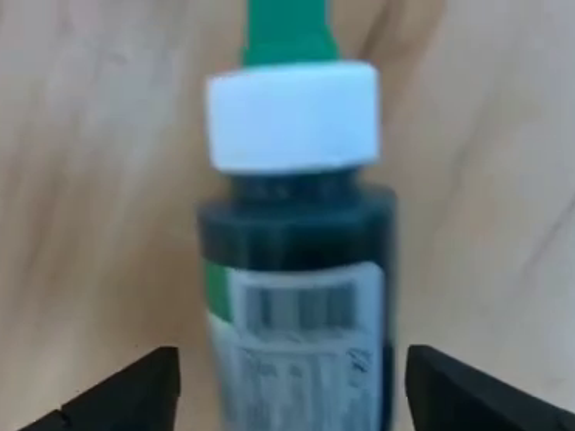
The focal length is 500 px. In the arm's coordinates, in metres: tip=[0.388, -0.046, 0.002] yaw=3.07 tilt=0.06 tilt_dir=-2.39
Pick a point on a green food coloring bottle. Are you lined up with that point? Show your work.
Green food coloring bottle: at (296, 357)
Spot straight below the gripper: (296, 371)
Offset right in the image ≈ -0.003 m
Offset up in the image ≈ 0.016 m
Image right, in the arm's axes = (cos(yaw), sin(yaw)) = (cos(3.07), sin(3.07)) = (-0.997, 0.072)
Image up, in the arm's axes = (-sin(yaw), cos(yaw)) = (-0.072, -0.997)
Move = offset right × image right + offset up × image up = -0.003 × (-0.997, 0.072) + 0.016 × (-0.072, -0.997) = (0.002, -0.016) m
Target = tip + move = (0.388, -0.046) + (0.002, -0.016) = (0.390, -0.062) m
Distance to move = √(0.002² + (-0.016)²) = 0.016 m
Lined up (within 0.02 m)? 0.016 < 0.02, so yes
